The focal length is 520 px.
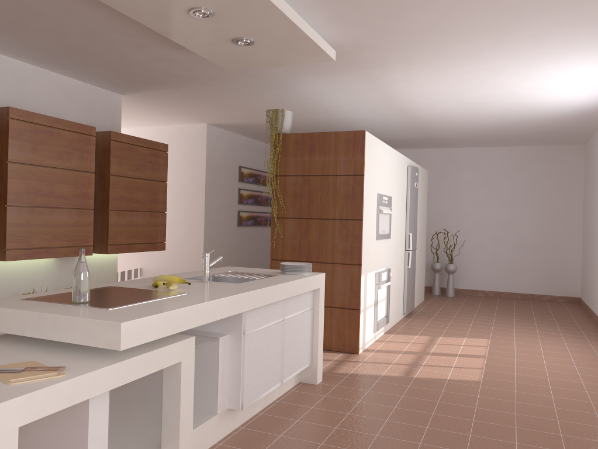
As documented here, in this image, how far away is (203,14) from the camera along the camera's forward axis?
301 cm

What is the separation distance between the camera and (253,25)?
3.15m

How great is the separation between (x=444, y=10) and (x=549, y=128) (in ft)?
14.6

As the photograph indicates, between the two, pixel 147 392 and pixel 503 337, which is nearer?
pixel 147 392

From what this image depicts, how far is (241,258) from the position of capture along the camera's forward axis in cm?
828

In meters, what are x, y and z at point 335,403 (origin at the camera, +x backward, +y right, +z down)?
(-3.37, 0.24, 1.16)

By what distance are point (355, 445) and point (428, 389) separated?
1.14m

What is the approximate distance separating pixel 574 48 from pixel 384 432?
303 centimetres

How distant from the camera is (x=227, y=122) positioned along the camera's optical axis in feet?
23.3

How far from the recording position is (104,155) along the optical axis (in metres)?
5.06

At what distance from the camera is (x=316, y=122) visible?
693cm

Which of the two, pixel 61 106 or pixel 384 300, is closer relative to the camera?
pixel 61 106

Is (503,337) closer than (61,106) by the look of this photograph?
No

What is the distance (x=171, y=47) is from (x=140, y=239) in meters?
2.21

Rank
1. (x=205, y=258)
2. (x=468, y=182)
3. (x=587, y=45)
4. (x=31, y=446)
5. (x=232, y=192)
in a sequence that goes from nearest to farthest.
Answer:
(x=31, y=446)
(x=205, y=258)
(x=587, y=45)
(x=232, y=192)
(x=468, y=182)

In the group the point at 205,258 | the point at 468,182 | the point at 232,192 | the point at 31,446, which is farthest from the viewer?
the point at 468,182

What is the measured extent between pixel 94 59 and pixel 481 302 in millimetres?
6334

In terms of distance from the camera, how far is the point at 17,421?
150cm

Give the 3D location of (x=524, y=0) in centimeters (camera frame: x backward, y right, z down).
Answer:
(-302, 131, -130)

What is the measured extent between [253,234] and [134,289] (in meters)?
6.00

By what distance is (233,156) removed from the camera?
795 cm

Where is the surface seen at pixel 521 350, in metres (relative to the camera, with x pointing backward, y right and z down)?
(-4.95, 2.13, 1.20)

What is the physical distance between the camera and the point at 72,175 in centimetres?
460
